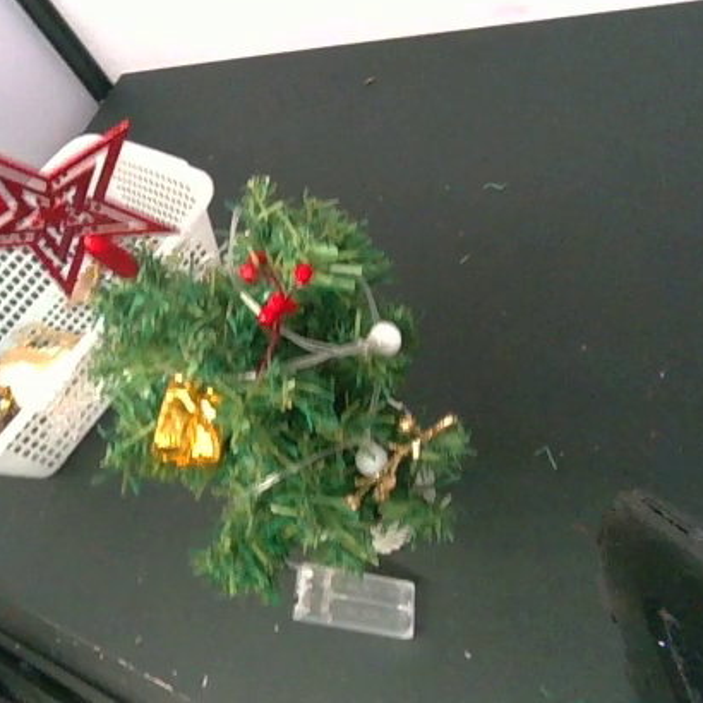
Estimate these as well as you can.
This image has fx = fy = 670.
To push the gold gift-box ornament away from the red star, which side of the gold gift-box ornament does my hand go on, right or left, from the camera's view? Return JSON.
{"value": "left"}

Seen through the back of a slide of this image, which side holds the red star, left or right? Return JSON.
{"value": "right"}

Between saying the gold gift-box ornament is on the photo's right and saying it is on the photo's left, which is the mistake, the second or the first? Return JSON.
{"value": "the first"}

